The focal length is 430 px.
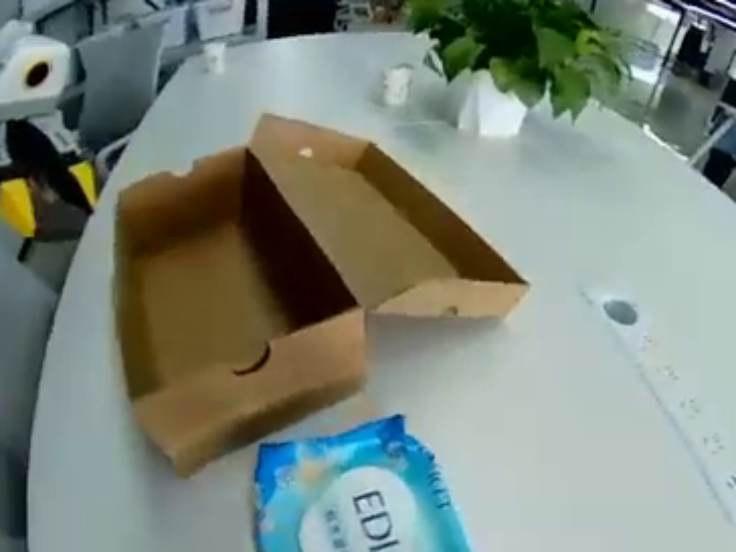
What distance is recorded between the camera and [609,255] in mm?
463

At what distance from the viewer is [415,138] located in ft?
2.206

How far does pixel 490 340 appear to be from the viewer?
0.356m

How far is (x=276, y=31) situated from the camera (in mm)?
2206

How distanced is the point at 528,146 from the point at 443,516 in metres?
0.648

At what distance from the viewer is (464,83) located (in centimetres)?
65.9

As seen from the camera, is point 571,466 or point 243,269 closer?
point 571,466

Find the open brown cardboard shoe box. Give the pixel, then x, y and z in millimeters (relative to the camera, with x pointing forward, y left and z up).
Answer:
(249, 288), at (399, 113, -8)

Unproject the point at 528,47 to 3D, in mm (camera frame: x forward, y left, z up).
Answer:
(542, -211, 356)

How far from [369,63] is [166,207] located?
84.7 centimetres

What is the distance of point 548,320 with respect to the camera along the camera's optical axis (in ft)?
1.235

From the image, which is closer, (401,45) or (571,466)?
(571,466)

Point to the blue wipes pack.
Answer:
[350,530]

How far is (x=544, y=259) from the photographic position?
44.6 cm

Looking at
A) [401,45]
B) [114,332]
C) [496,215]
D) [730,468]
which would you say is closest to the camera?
[730,468]

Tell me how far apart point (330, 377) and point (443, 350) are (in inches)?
4.37

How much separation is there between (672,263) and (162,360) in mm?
601

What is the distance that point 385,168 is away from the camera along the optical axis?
498 millimetres

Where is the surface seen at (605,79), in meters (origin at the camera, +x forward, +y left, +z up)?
(0.537, -0.335, 0.326)
